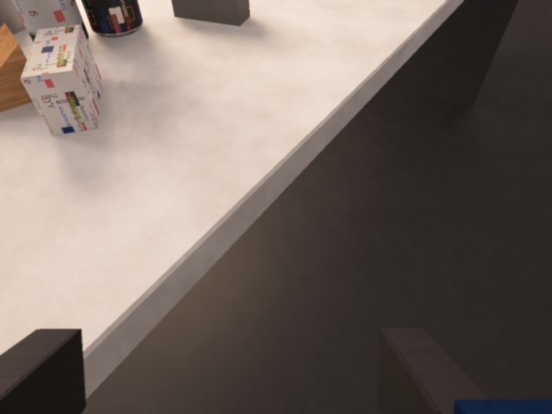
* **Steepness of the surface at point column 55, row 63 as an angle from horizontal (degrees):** 0
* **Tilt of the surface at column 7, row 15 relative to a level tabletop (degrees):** 90
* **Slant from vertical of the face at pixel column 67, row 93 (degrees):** 0
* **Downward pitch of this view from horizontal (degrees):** 47
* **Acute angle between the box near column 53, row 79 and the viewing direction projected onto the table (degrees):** 15
